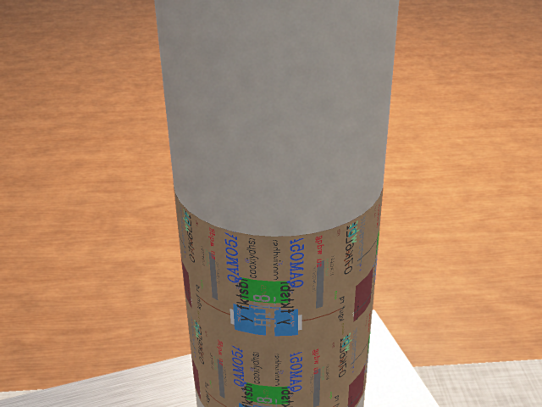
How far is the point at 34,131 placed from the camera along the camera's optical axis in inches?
98.55

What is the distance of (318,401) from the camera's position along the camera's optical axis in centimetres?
31.2

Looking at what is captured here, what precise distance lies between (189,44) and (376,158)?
3.24 inches

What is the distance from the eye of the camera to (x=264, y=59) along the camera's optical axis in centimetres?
22.2

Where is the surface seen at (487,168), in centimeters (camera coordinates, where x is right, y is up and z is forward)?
(69.1, 11.2, 223.9)

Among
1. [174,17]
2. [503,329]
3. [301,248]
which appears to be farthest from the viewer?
[503,329]

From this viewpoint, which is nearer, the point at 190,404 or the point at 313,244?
the point at 313,244

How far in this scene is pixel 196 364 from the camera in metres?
0.329

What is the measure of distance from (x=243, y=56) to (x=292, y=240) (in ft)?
0.240

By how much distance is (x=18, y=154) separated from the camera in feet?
7.734

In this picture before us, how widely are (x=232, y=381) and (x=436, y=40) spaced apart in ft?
10.243

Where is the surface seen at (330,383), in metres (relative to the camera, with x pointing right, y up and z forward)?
(0.026, -0.080, 0.310)

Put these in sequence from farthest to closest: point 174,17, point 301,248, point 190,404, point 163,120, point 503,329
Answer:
point 163,120
point 503,329
point 190,404
point 301,248
point 174,17

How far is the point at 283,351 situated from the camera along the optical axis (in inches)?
11.45

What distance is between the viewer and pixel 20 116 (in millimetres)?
2604

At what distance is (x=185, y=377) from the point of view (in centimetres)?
40.8

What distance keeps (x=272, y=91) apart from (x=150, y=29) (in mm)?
3324

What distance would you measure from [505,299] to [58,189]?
1.341 metres

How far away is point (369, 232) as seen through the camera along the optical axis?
281 mm

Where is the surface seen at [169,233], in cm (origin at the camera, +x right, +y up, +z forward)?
(-28.3, -8.4, 196.1)

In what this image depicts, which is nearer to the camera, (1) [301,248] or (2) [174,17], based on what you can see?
(2) [174,17]

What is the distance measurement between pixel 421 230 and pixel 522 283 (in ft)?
1.037
